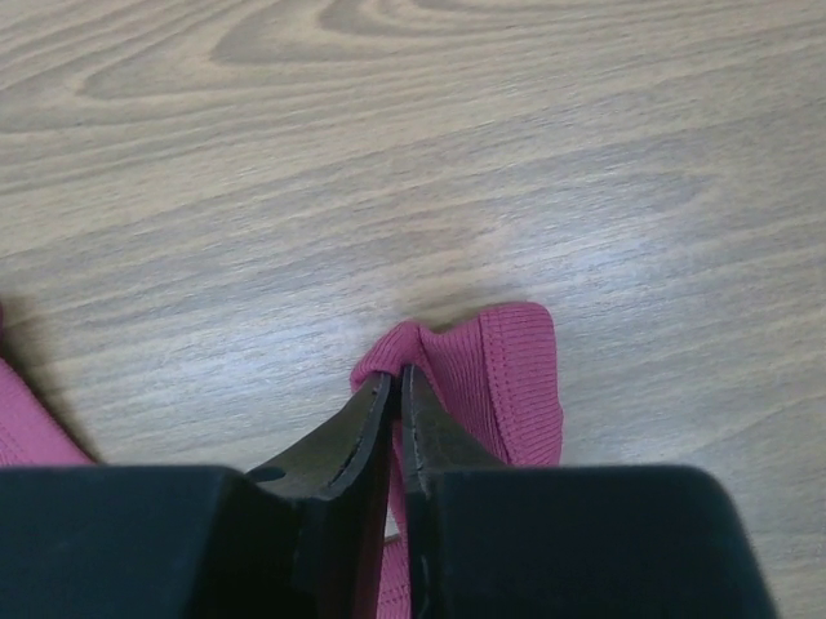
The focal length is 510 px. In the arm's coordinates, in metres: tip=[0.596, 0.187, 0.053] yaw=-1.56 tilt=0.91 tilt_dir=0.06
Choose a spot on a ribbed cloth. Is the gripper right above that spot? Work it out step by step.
Ribbed cloth: at (488, 368)
Spot straight below the gripper: (401, 375)
Error right in the picture ≈ 0.027 m
Error up in the picture ≈ 0.004 m
Picture right, in the arm's axes = (cos(yaw), sin(yaw)) = (cos(-1.56), sin(-1.56)) = (0.011, -1.000)
Picture up, in the arm's axes = (-sin(yaw), cos(yaw)) = (1.000, 0.011)
Move = error right × picture right + error up × picture up = 0.027 × (0.011, -1.000) + 0.004 × (1.000, 0.011) = (0.004, -0.027) m
Goal = tip + move = (0.596, 0.187) + (0.004, -0.027) = (0.600, 0.160) m
Length of the move = √(0.004² + (-0.027)²) = 0.027 m
Lined up (within 0.02 m)? 0.027 ≥ 0.02, so no
